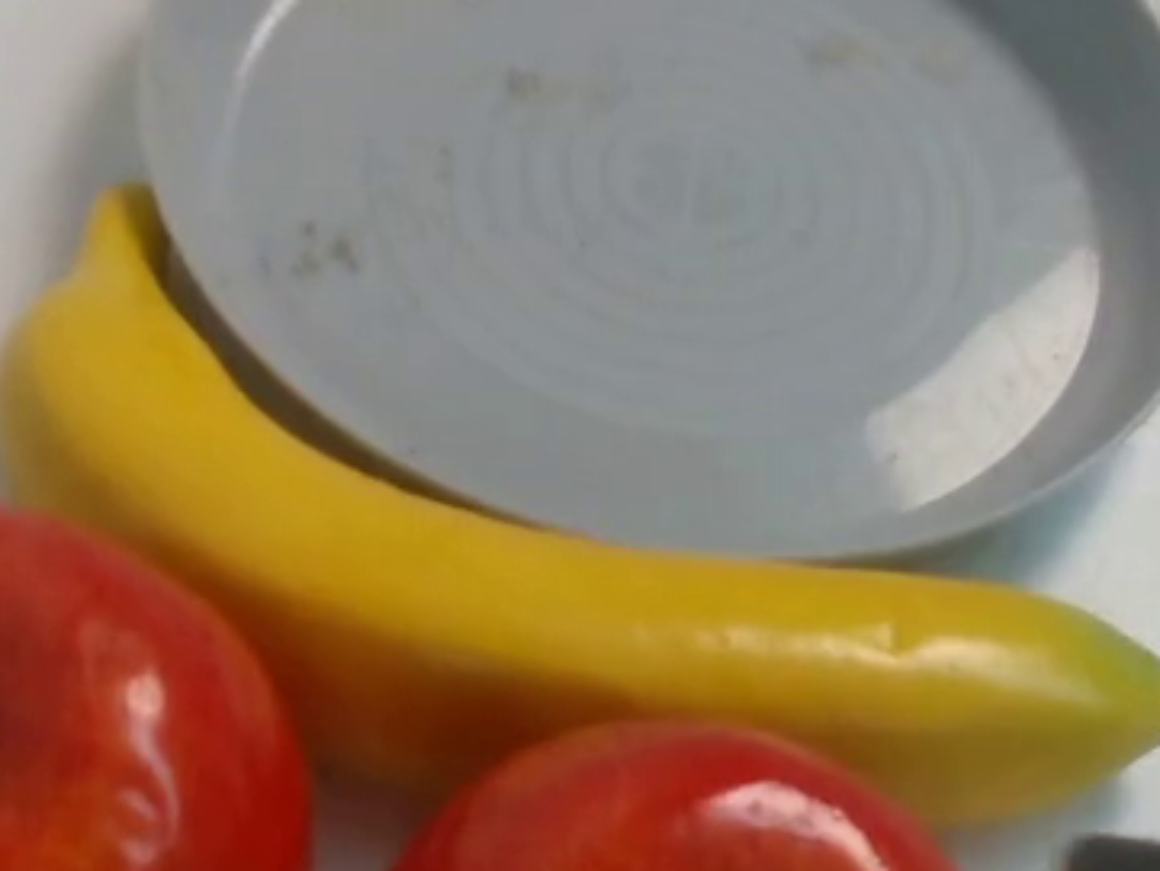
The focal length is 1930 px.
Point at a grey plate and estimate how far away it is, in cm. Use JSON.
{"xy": [673, 162], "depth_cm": 34.5}
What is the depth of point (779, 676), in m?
0.259
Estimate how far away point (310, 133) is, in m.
0.335
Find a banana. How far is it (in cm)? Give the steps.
Position in the image: (544, 618)
Edges: (0, 371), (1003, 821)
Span in pixels = sqrt((1003 - 0)^2 + (821 - 371)^2) = 1099 px
Physical span ≈ 15.6 cm
Distance = focal length * physical span / span in pixels = 1930 * 15.6 / 1099 = 27.4 cm
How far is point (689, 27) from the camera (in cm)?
36.2
